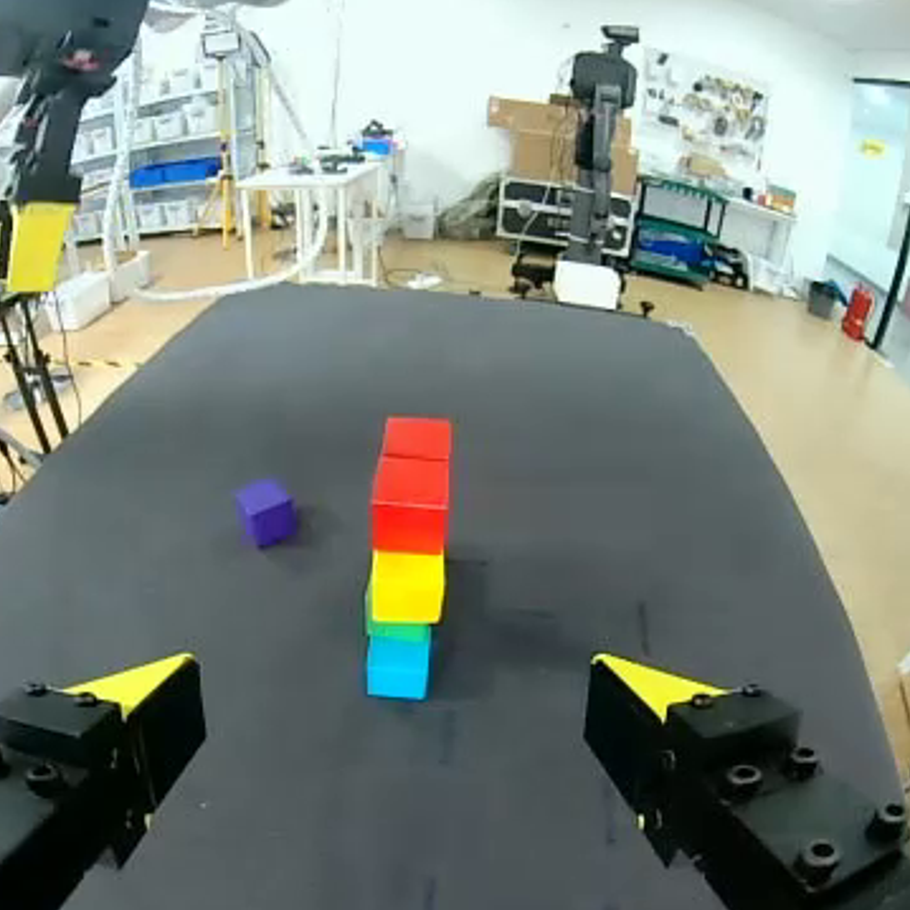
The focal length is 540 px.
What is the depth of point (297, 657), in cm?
28.2
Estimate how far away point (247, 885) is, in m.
0.179
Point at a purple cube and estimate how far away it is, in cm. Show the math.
Location: (262, 513)
Opposite edges: (257, 483), (277, 543)
Size in pixels = sqrt((277 - 257)^2 + (543 - 483)^2) = 63 px
Physical size: about 4.2 cm
Distance from the camera = focal length * physical size / size in pixels = 540 * 4.2 / 63 = 36.0 cm
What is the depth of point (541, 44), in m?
2.785
